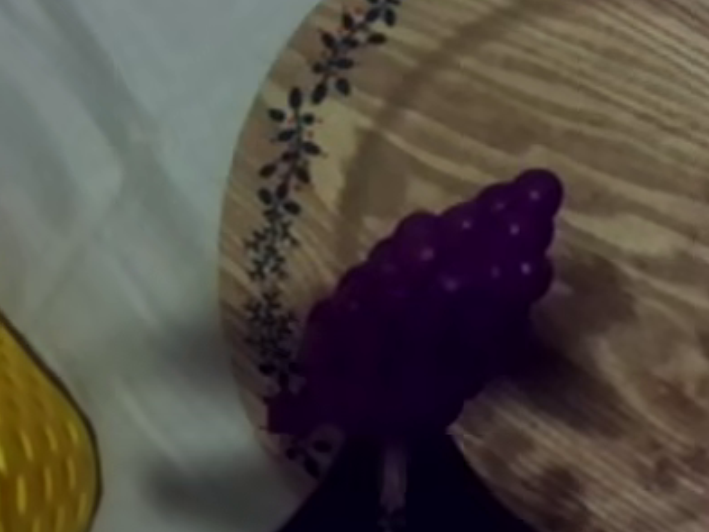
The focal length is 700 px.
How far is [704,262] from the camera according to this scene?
0.274 metres

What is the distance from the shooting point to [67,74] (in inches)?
14.00

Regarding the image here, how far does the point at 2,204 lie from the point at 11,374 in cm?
11.4

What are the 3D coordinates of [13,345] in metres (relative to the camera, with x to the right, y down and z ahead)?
(-0.174, 0.041, 0.325)

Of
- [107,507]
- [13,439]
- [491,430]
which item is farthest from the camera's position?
[107,507]

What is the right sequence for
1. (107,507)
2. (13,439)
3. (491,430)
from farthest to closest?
(107,507)
(491,430)
(13,439)

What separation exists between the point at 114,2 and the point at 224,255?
159 millimetres

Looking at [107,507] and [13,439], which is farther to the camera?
[107,507]

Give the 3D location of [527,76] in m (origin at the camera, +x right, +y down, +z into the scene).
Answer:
(0.074, -0.081, 0.285)

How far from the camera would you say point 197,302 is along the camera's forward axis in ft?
1.084

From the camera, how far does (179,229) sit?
33.5cm

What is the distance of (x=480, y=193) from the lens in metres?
0.289

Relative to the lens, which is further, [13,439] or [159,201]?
[159,201]

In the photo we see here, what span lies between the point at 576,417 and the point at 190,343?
0.185 m

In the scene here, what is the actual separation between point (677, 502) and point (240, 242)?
23.1 cm

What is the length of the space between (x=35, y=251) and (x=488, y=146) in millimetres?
244

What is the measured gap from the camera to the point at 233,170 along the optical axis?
0.315 metres

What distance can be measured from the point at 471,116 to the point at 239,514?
0.221 metres

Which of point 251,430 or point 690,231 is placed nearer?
point 690,231

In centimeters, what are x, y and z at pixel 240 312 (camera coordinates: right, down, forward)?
(-5.2, 2.1, 31.8)

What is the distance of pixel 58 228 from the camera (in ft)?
1.157

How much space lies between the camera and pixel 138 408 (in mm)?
343

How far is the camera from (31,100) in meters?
0.360
